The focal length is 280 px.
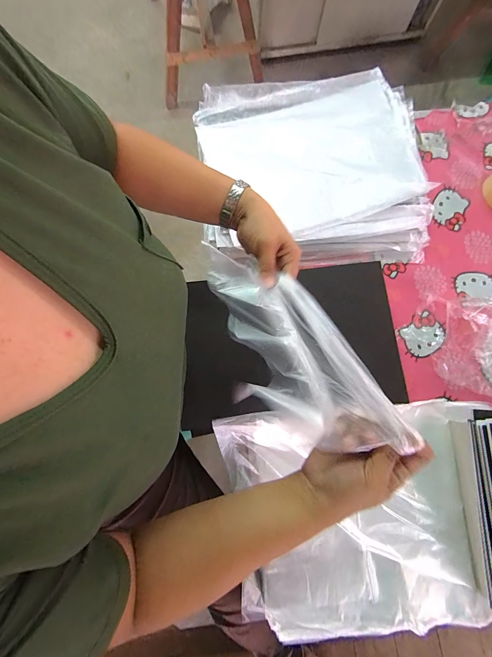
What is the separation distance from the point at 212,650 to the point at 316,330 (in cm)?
93.1

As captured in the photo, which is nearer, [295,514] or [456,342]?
[295,514]

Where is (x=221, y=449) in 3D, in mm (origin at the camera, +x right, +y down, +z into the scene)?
(-42, 208, 477)

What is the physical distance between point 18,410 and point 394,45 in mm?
2297

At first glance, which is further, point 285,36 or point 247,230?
point 285,36

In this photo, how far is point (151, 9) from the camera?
152.0 centimetres

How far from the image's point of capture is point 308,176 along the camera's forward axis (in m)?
0.552

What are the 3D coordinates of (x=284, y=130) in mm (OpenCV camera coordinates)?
(75, -388, 563)

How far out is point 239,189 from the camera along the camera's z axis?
1.219 ft

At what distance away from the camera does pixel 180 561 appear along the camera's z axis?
26.8 centimetres

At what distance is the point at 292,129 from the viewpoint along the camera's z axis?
1.851 ft

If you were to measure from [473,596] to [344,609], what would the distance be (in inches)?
7.75

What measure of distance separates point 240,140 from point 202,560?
2.166 feet

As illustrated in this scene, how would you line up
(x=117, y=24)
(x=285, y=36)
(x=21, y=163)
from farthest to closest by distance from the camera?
(x=117, y=24), (x=285, y=36), (x=21, y=163)

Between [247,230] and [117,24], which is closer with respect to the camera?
[247,230]

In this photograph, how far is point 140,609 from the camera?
0.267m

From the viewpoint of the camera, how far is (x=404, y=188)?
52.0 centimetres

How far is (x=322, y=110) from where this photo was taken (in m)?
0.566

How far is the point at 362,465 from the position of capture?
0.276 m

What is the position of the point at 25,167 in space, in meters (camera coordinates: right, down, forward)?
(-0.140, -0.101, 0.176)

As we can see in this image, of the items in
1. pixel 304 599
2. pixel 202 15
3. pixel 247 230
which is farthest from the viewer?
pixel 202 15

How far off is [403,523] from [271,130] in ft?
2.397

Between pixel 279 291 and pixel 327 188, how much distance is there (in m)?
0.315
